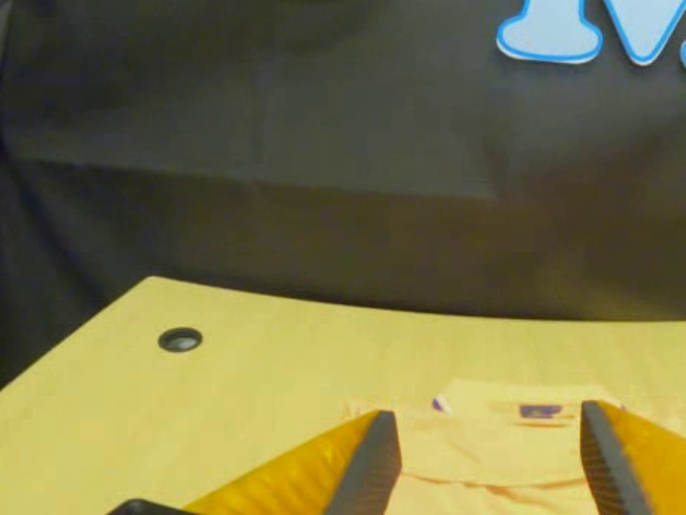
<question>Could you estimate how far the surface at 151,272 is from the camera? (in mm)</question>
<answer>The surface at 151,272 sits about 742 millimetres away.</answer>
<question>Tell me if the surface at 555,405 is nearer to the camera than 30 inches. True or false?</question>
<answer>true</answer>
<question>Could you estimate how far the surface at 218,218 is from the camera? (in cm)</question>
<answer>About 66.6 centimetres from the camera.</answer>
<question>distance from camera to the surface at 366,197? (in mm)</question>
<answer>It's 591 millimetres away.</answer>
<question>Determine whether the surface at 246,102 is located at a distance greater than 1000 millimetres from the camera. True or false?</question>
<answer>false</answer>
